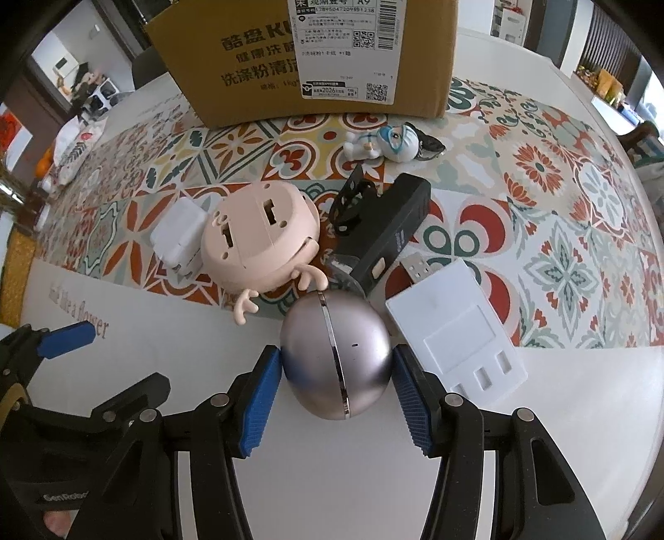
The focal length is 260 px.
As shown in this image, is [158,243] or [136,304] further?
[136,304]

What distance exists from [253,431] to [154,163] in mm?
301

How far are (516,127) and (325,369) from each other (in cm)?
25.6

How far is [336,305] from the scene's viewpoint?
0.107 meters

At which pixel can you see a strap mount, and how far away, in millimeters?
[386,231], 115 millimeters

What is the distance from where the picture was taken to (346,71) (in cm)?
13.5

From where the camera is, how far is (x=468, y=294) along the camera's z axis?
11.1 centimetres

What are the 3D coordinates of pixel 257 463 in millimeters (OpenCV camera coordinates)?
(-45, 102, 117)

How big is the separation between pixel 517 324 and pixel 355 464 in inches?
4.62

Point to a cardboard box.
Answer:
[257, 62]

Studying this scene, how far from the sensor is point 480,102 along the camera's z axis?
173 millimetres

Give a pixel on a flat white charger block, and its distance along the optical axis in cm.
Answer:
[457, 335], 10.7 cm

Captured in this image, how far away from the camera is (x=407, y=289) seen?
11.6 cm

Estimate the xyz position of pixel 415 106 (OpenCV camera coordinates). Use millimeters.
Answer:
(62, -139, 155)

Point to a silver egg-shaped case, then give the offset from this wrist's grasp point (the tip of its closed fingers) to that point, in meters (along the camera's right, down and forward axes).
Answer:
[336, 353], offset (-0.001, -0.010, -0.031)

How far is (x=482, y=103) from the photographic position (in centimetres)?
17.2

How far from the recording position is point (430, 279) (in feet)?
0.380

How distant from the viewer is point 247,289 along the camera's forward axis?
0.116 metres

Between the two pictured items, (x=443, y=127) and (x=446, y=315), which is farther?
(x=443, y=127)

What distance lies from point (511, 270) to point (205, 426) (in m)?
0.166

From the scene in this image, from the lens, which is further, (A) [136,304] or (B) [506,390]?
(A) [136,304]
